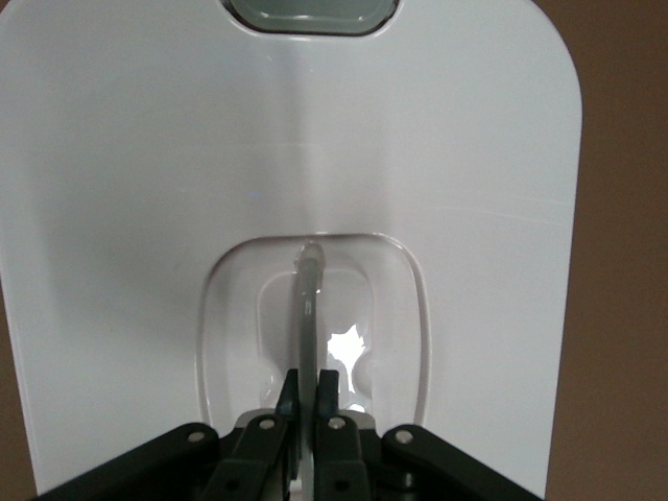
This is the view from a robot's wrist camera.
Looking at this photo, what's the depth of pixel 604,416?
Around 36.7 centimeters.
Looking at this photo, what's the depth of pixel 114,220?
Around 15.9 centimeters.
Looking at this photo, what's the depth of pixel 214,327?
Around 18.0 centimeters.
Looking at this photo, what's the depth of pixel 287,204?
Around 16.3 centimeters.
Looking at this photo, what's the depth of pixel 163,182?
Around 15.8 centimeters.
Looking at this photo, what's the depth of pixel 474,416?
Around 20.3 centimeters.
